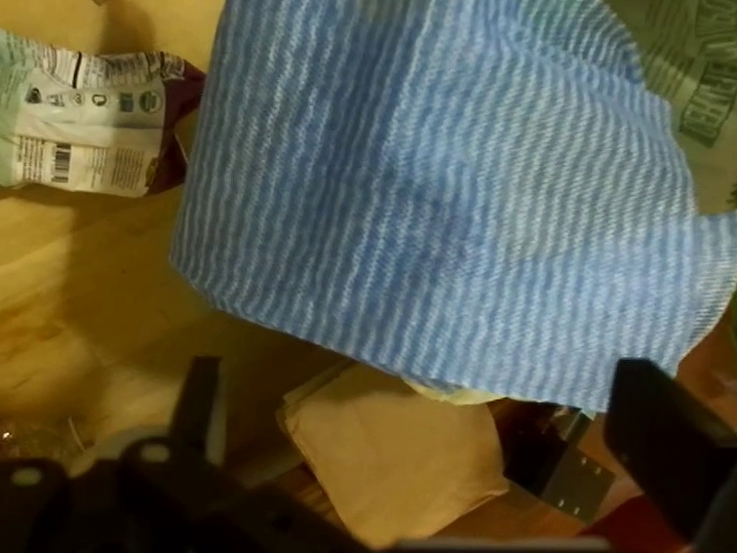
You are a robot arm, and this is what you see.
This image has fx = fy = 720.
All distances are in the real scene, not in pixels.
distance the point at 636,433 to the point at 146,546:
101 mm
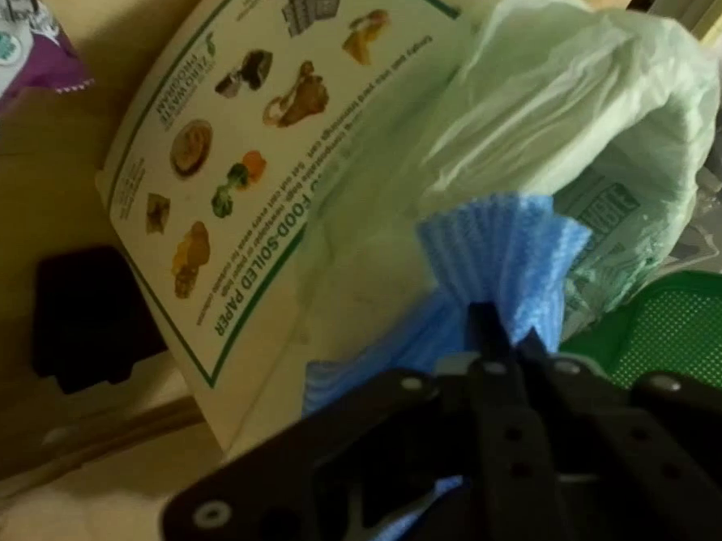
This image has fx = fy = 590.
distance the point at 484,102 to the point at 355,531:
145 mm
